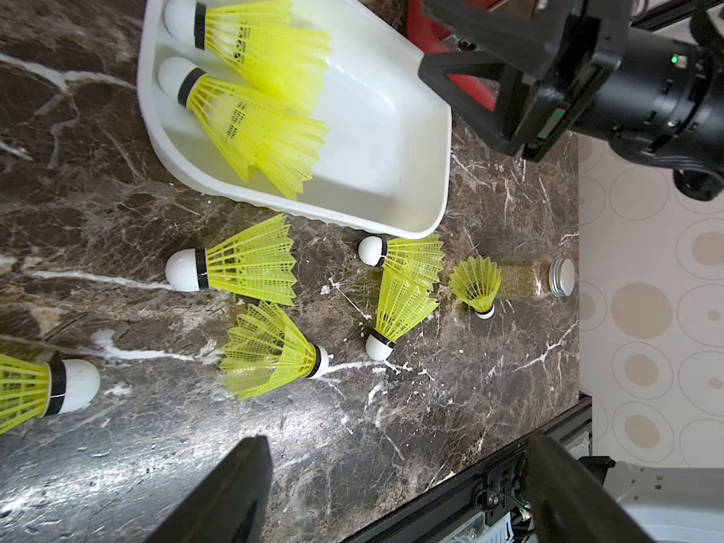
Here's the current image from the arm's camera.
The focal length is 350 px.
Work out how far the point at (313, 465) is from the point at (383, 441). (in centimetres) Number only.
8.2
Estimate how far from the lens the point at (9, 512) is. (in centimetres) Number only.
21.1
Guess how far the point at (151, 446) is from the lens. (in centimetres) Number only.
24.8
Need depth of the point at (383, 441) from the camera. (in centimetres) Number only.
36.8
Depth reading at the point at (701, 487), in centimetres? Number only.
32.2
If I'm looking through this camera, how far away is the point at (313, 465), in centimetres? Number only.
32.0
How far from the camera would you say the point at (331, 459) is, in centimetres? Number only.
33.0
Say whether the point at (139, 396) is located less than 33 centimetres from the camera that shot this. True or false?
True
